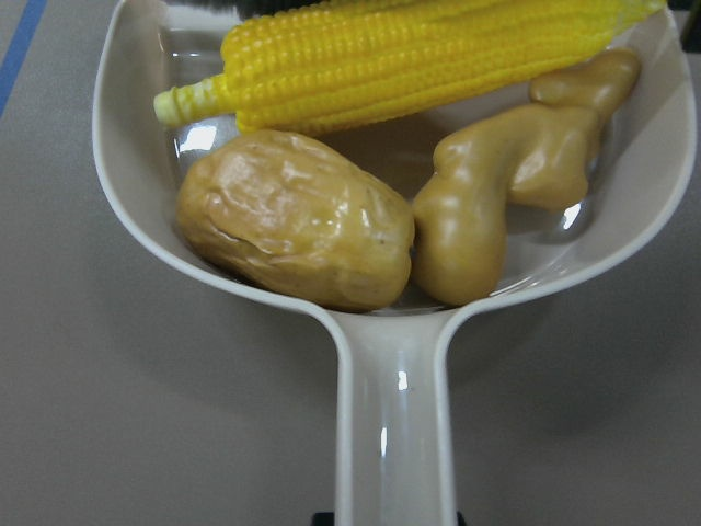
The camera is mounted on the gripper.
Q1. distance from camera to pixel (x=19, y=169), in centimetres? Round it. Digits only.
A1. 24

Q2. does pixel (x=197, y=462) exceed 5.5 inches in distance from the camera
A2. Yes.

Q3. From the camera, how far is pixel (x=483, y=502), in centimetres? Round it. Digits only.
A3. 20

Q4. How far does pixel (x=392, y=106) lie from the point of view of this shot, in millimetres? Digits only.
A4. 200

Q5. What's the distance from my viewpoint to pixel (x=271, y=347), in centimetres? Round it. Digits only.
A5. 21

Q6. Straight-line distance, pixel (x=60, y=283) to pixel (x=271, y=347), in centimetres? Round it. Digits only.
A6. 10

